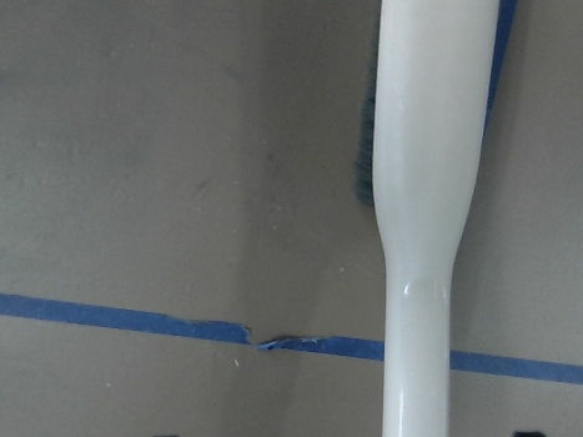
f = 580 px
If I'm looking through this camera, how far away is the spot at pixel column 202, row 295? 263 mm
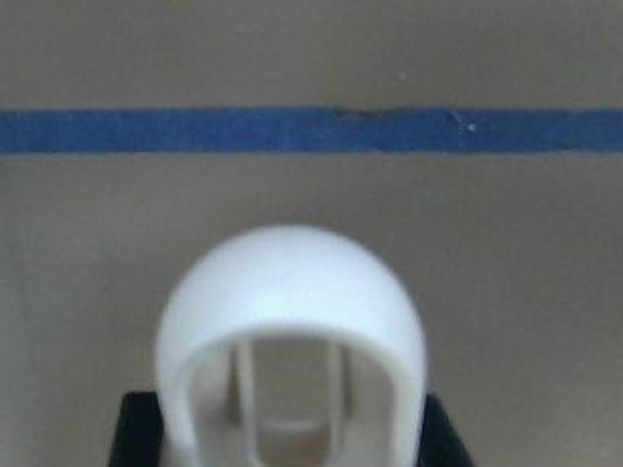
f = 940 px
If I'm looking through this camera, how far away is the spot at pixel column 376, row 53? 188 mm
